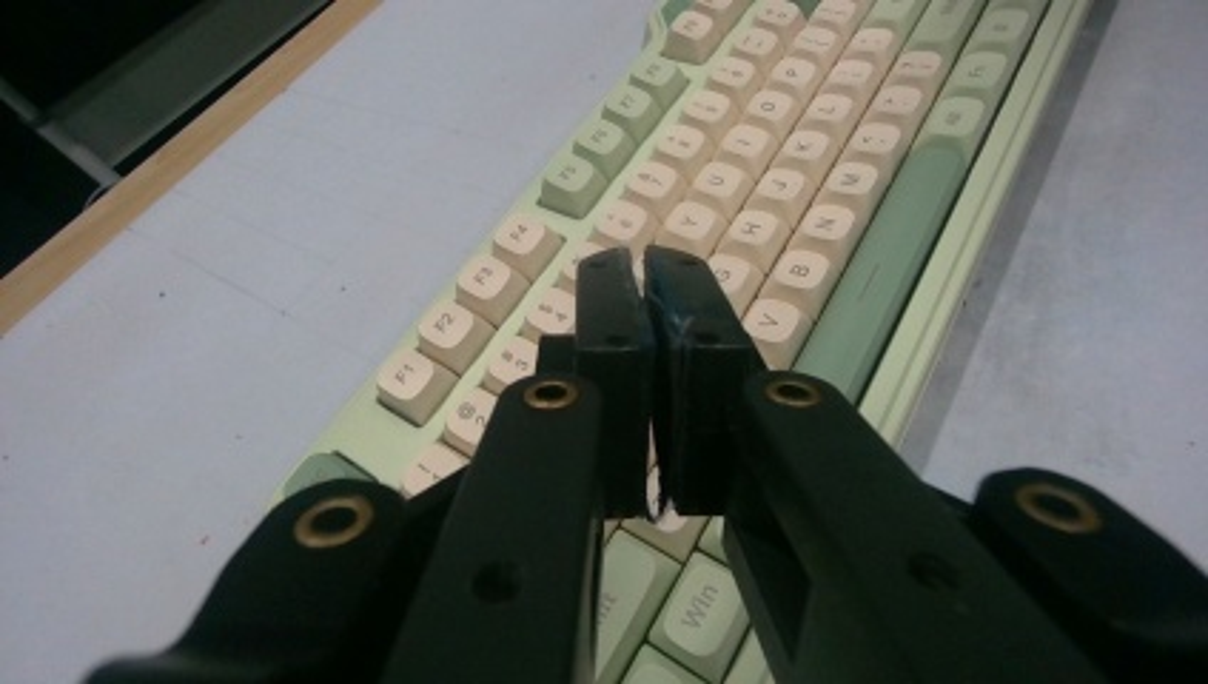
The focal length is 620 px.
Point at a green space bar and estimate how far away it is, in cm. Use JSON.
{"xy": [858, 320], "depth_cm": 16.2}
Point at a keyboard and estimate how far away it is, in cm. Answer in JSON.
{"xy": [799, 149], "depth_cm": 19.8}
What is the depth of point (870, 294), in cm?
16.6
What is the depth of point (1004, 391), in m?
0.170
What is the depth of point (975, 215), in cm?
17.9
